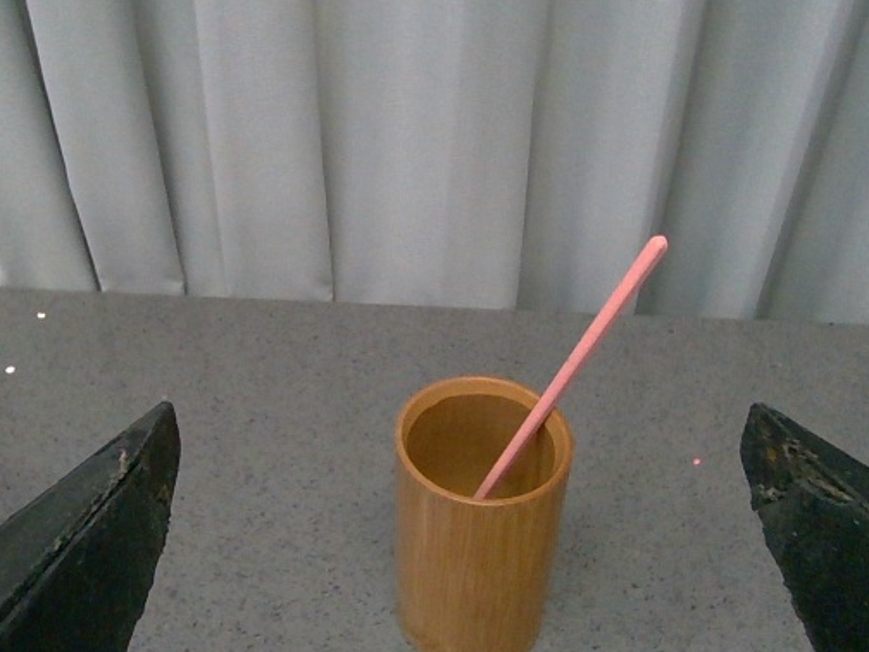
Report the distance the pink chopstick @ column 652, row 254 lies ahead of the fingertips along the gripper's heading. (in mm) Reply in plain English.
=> Along where the gripper points, the separation between its tips and the pink chopstick @ column 652, row 254 is 187 mm.
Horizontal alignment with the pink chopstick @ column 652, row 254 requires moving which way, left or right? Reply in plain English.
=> Aligning the TCP with the pink chopstick @ column 652, row 254 requires a shift to the right.
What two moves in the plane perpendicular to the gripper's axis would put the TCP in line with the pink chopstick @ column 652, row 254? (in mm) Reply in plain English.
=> The sideways and vertical offset from the gripper's axis to the pink chopstick @ column 652, row 254 is 106 mm to the right and 76 mm down.
